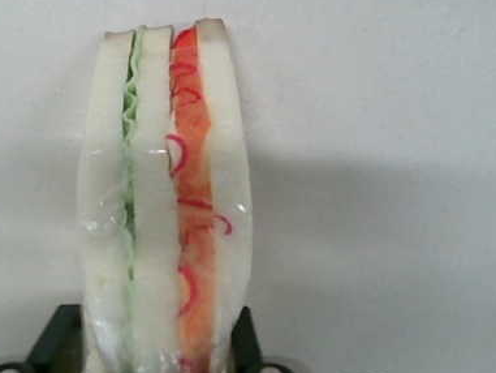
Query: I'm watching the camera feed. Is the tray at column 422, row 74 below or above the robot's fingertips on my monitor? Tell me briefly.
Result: The tray at column 422, row 74 appears above the robot's fingertips in the photo.
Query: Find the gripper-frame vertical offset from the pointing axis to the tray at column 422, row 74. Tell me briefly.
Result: You'd move 8.2 cm up.
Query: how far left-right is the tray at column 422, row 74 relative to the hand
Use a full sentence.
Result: The TCP must translate sideways to align with the tray at column 422, row 74, by 10.5 cm right.
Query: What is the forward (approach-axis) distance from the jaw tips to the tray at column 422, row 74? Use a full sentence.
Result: The approach-axis offset between the TCP and the tray at column 422, row 74 is 5.3 cm.
